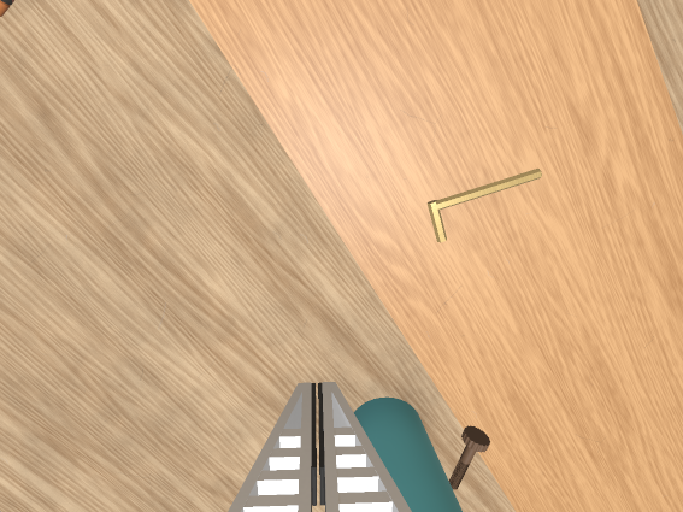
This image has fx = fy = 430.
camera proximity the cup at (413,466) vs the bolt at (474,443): the cup
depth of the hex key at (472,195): 259 mm
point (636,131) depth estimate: 254 mm
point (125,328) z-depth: 291 mm
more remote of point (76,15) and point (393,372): point (393,372)
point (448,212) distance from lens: 268 mm
